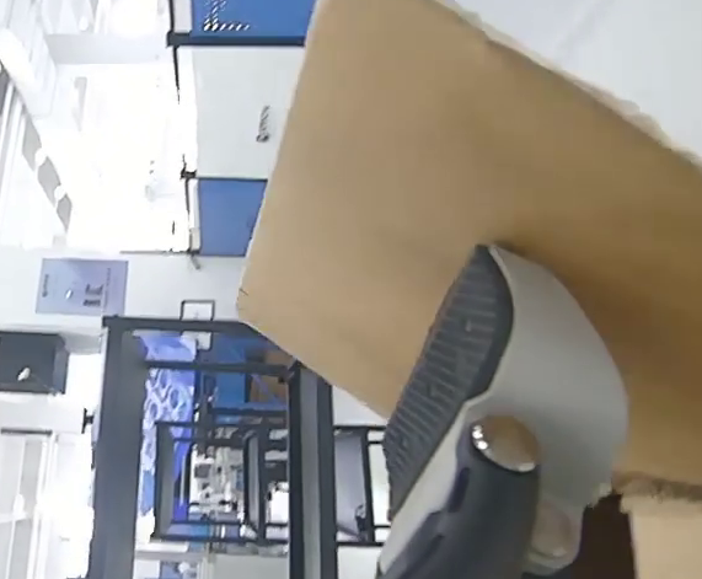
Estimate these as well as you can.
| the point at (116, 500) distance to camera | 0.89 m |
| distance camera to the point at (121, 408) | 0.92 m |
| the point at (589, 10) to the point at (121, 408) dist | 1.48 m |
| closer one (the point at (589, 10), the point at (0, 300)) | the point at (589, 10) |
